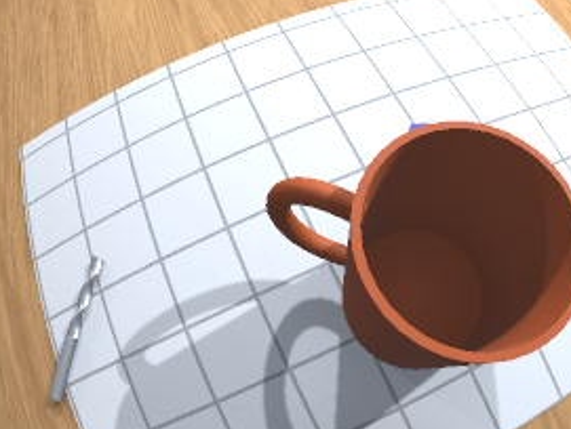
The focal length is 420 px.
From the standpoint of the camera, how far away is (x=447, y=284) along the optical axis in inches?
8.09

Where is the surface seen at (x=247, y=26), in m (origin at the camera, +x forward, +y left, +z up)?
(0.297, 0.032, 0.143)

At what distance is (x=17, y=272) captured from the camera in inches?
9.60

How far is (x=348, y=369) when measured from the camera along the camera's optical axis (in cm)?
19.9

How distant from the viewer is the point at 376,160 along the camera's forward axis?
12.5cm

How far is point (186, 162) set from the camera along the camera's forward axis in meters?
0.254

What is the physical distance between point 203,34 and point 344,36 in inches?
4.13

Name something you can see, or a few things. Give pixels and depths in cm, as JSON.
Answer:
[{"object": "mug", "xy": [449, 247], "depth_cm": 21.3}]

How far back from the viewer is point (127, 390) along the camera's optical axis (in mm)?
207

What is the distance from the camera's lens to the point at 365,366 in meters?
0.198

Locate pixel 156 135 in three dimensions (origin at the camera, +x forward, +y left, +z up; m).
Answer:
(0.265, 0.084, 0.053)

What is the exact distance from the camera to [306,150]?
24.8 centimetres
